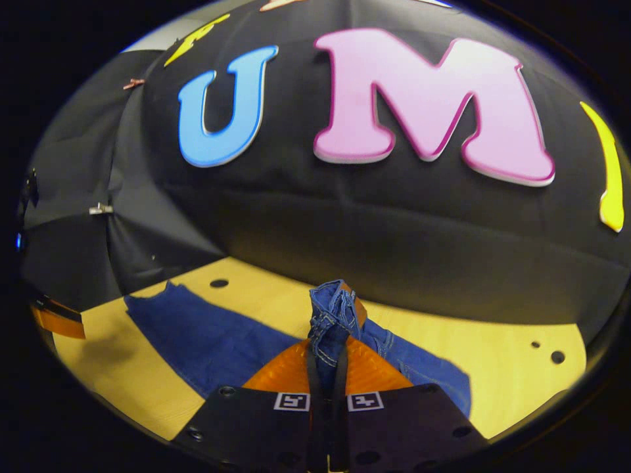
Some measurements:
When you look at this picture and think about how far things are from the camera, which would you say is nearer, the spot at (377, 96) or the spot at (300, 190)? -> the spot at (377, 96)
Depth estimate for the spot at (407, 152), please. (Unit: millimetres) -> about 207 mm
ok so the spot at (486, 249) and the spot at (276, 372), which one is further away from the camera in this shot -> the spot at (486, 249)
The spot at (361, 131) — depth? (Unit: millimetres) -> about 215 mm
